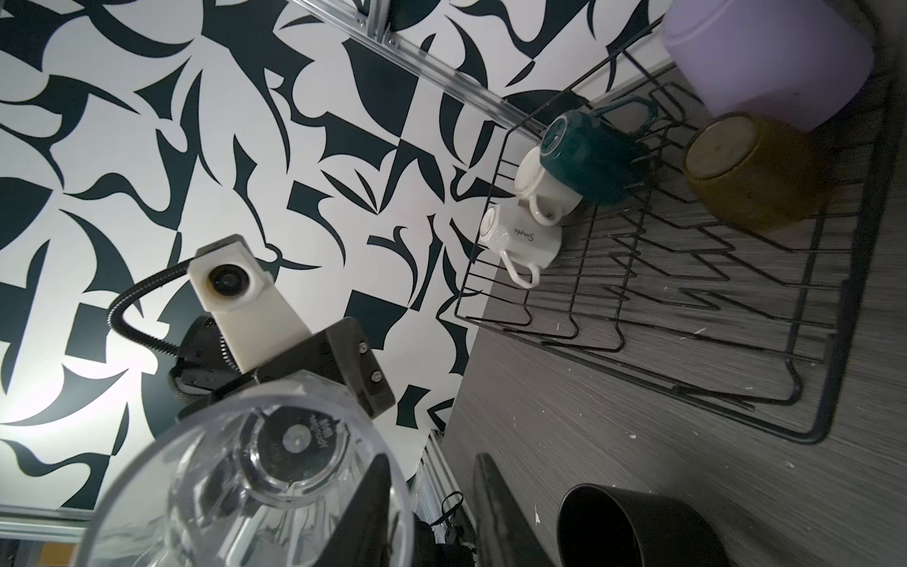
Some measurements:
If they were exactly equal in size, which would fill more of the frame: the lilac tumbler or the teal mug at (593,156)? the lilac tumbler
Mirror the photo across its vertical centre line. From the teal mug at (593,156), which way is the lilac tumbler now, right or left? left
If the aim is to nudge the lilac tumbler so it ends up nearer the teal mug at (593,156), should the gripper contact the lilac tumbler on its left or right side from the camera's perspective? right
Suppose the white mug at (536,185) were placed in the lilac tumbler's spot. Would it appear larger in the camera image than it does now? yes
